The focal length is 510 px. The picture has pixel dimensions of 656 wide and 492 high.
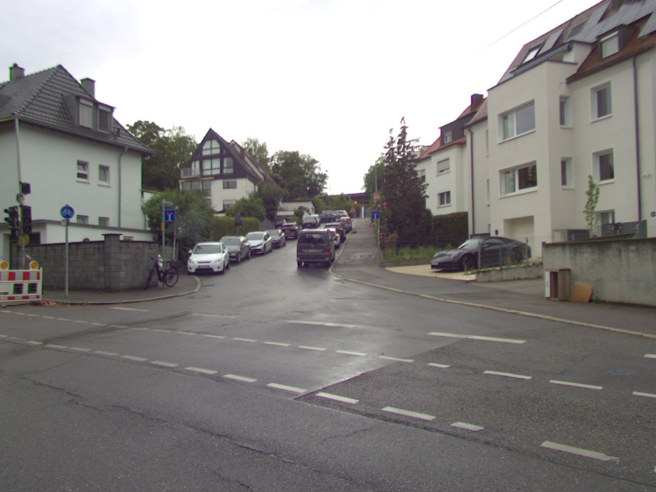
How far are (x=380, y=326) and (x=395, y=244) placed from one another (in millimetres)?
21057

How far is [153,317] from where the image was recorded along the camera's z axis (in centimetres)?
1180

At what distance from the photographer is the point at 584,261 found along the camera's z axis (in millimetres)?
13461

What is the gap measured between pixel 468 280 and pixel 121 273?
39.5 ft

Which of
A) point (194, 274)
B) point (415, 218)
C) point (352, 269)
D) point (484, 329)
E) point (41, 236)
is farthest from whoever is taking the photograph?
point (415, 218)

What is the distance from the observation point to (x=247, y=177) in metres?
67.8

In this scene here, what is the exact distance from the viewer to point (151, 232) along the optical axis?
27165mm

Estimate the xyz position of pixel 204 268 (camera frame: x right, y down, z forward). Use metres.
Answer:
(-5.89, 1.02, 23.77)

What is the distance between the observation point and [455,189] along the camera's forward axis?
147 feet

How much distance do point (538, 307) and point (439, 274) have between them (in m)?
9.70

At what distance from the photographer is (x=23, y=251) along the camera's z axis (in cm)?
1673

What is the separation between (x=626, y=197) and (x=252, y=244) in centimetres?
2168

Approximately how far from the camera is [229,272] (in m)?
25.6

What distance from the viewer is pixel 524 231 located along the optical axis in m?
28.3

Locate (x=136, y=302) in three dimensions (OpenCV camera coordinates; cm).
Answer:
(-581, 166, 1501)

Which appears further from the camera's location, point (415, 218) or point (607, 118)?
point (415, 218)

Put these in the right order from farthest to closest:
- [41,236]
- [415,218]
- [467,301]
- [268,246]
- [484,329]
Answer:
1. [268,246]
2. [415,218]
3. [41,236]
4. [467,301]
5. [484,329]

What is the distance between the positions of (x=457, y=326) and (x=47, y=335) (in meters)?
7.64

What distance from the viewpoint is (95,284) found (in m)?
17.1

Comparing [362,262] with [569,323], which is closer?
[569,323]

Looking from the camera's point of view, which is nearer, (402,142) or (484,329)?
(484,329)

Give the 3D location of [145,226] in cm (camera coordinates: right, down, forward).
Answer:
(-1123, -117, 3064)

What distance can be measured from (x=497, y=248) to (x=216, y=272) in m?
12.5
